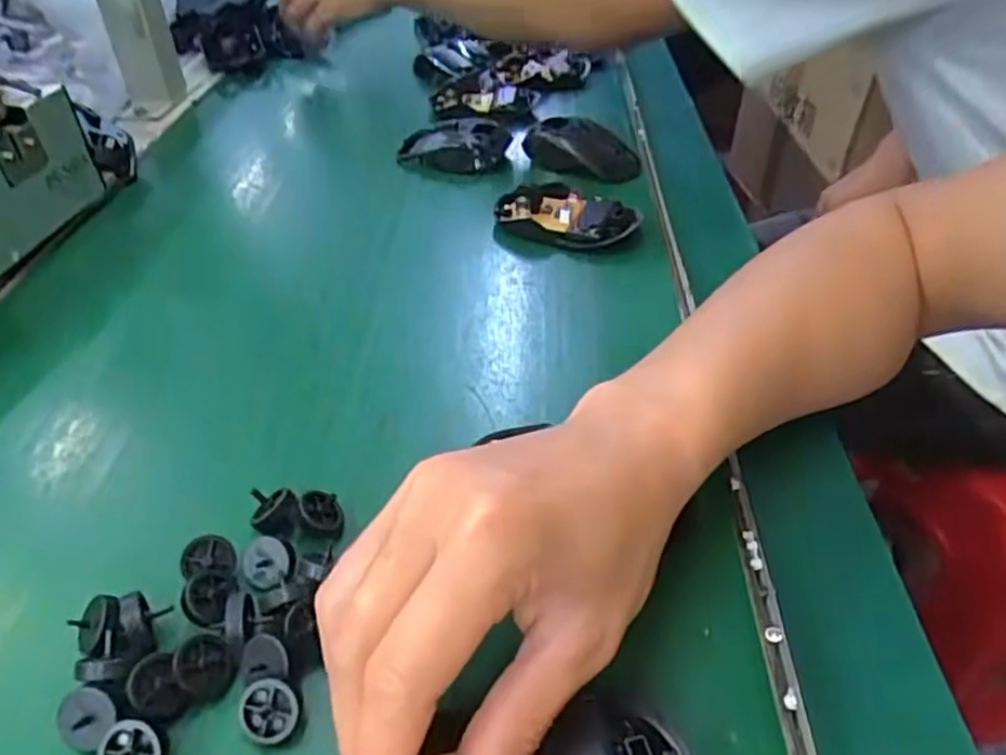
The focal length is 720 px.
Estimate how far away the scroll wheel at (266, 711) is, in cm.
23.1
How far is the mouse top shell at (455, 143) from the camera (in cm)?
54.6
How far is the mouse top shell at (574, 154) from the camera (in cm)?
53.4
